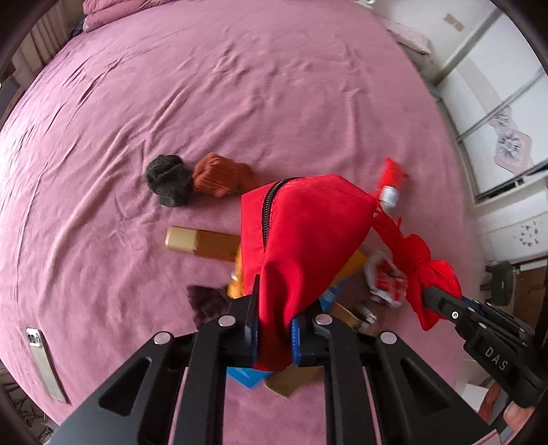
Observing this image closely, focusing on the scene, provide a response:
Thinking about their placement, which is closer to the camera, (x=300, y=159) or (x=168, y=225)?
(x=168, y=225)

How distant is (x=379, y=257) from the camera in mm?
253

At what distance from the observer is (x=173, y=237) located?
0.222 metres

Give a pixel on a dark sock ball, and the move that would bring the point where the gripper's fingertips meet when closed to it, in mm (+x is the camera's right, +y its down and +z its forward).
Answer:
(168,181), offset (-125, -90, 90)

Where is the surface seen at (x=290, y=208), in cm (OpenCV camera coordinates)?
(0.8, -1.0, 10.7)

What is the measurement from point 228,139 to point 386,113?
0.332 m

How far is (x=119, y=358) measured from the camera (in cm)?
18.7

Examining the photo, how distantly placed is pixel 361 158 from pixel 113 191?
387mm

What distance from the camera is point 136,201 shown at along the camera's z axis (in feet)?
0.805

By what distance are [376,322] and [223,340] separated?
26.0 cm

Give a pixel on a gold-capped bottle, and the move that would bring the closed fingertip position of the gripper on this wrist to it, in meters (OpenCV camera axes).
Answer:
[199, 243], offset (-0.084, -0.018, 0.093)

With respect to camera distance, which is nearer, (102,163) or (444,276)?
(444,276)

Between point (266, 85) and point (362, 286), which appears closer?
point (362, 286)

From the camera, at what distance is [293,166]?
286mm

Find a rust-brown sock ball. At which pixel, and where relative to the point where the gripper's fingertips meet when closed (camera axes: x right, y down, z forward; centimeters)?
(219, 175), offset (-6.2, -9.6, 9.7)

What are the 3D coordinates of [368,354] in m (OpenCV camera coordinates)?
(0.035, 0.046, 0.062)

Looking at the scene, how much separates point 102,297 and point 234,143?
29.0 centimetres

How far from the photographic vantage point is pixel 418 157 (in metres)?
0.334

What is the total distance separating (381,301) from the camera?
25.2cm

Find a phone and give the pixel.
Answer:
(45, 366)

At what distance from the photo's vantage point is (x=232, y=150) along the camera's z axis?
279 mm

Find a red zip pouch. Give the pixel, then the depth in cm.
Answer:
(305, 233), 9.8 cm
